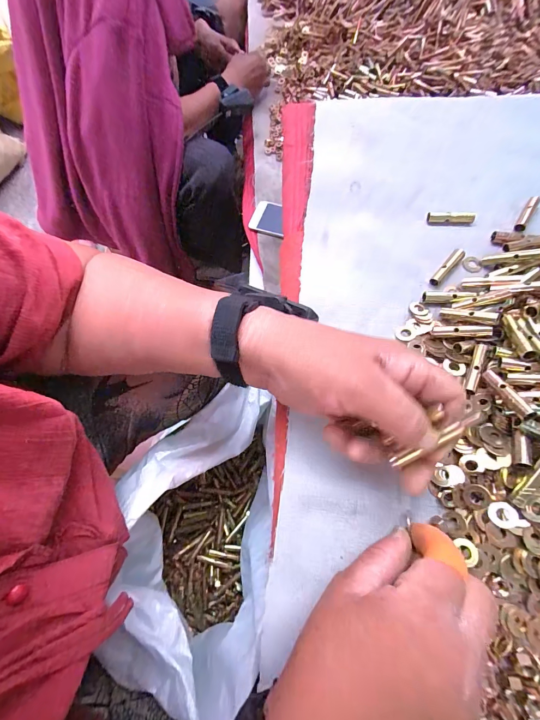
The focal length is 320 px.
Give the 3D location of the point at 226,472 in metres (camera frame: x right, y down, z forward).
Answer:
(-0.075, 0.192, 0.557)

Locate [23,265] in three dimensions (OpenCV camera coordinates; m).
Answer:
(-0.168, -0.064, 0.221)

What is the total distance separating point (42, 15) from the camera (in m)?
0.541

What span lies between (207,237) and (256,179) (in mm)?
182

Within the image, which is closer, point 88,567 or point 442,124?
point 88,567

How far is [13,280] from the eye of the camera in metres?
0.215

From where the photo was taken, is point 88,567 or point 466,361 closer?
point 88,567

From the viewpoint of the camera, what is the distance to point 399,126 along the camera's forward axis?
14.60 inches

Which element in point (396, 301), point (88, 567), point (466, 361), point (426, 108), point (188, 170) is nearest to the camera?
point (88, 567)

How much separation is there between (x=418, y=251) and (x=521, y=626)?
11.52 inches

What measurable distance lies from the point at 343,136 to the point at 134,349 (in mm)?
324

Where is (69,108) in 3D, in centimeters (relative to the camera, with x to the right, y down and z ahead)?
(-38.3, -48.0, 62.0)

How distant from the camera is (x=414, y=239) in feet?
1.048

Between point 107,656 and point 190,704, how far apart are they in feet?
0.375

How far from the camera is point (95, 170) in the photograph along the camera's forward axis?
0.694 metres

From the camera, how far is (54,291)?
0.238 m

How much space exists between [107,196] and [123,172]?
0.070 metres

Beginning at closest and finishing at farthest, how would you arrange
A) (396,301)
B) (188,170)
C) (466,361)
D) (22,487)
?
(22,487)
(466,361)
(396,301)
(188,170)

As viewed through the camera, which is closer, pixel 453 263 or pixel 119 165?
pixel 453 263

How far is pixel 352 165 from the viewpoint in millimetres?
345

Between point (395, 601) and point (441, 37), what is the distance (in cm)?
96.7

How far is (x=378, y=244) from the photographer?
315 millimetres

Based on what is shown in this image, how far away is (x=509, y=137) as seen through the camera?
1.196ft
